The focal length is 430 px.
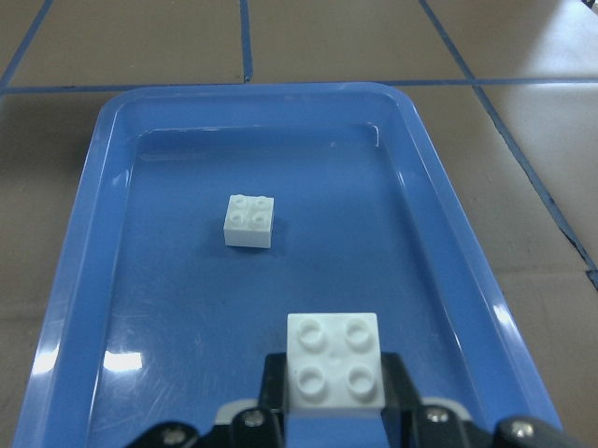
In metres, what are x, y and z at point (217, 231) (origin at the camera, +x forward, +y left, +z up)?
(0.318, 0.064, -0.007)

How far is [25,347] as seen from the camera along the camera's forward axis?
25.6 cm

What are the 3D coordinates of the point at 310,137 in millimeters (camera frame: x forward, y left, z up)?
(391, -6, 76)

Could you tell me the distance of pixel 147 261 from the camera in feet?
0.977

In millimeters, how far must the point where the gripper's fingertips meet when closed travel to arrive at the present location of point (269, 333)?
113

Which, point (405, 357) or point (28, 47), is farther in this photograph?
point (28, 47)

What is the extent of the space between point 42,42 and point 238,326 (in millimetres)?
420

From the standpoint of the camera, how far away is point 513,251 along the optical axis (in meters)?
0.319

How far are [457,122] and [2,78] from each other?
1.491 ft

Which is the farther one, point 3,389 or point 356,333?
point 3,389

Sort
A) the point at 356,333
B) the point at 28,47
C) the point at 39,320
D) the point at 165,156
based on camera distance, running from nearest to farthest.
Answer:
the point at 356,333 < the point at 39,320 < the point at 165,156 < the point at 28,47

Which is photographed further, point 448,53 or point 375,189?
point 448,53

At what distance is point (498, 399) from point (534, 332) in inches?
2.43

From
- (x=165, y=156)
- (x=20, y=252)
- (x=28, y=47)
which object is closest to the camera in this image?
(x=20, y=252)

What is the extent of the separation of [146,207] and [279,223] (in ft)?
0.338

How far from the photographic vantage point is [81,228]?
0.923 feet

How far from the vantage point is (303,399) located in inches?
5.09

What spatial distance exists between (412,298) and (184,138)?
0.776 ft

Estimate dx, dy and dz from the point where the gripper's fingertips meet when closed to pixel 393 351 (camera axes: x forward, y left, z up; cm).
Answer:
(10.5, -4.4, -2.0)

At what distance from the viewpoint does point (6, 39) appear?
0.478 metres

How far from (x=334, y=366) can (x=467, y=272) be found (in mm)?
168

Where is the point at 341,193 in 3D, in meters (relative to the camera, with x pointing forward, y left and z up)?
(0.348, -0.030, 0.022)

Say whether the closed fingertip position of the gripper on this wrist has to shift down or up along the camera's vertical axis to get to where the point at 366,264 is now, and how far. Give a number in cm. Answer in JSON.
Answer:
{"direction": "up", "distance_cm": 2.9}

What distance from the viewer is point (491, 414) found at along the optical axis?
24.0 cm

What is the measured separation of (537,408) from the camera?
0.715 feet

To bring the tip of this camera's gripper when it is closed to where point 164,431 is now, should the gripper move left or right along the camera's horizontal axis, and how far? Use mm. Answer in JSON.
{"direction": "left", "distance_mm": 45}

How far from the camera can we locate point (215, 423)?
4.32 inches
